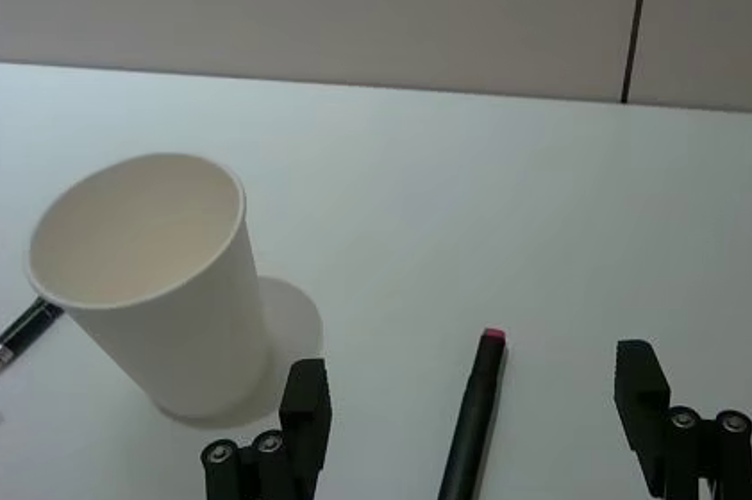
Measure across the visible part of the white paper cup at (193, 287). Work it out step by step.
Physical size ≈ 12.4 cm
Edge pixels: (81, 181), (267, 356)
Size in the image = √((267 − 81)² + (356 − 181)²) = 255 px
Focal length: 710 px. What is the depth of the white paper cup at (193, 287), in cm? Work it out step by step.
Depth = focal length × physical size / size in the image = 710 × 12.4 / 255 = 34.5 cm
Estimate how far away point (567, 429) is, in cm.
34.3
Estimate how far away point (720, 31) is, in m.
0.46
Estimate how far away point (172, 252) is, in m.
0.35
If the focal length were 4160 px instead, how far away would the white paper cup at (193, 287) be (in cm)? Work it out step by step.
Depth = focal length × physical size / size in the image = 4160 × 12.4 / 255 = 202.3 cm
